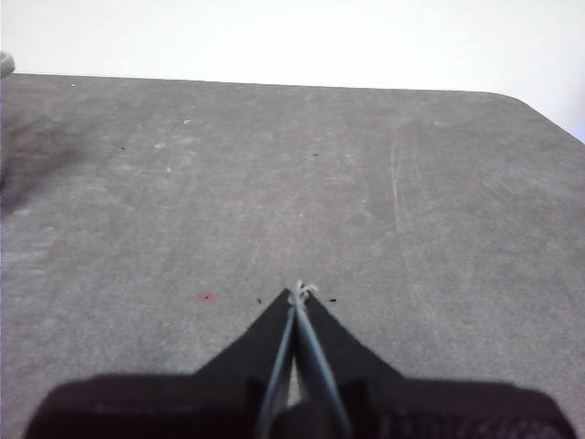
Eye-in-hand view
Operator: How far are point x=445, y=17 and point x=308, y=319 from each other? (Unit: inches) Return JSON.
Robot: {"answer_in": 27.4}
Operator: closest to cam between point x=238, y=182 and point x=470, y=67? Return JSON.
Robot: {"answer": "point x=238, y=182"}
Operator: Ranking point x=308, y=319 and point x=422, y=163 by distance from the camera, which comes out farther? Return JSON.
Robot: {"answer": "point x=422, y=163"}
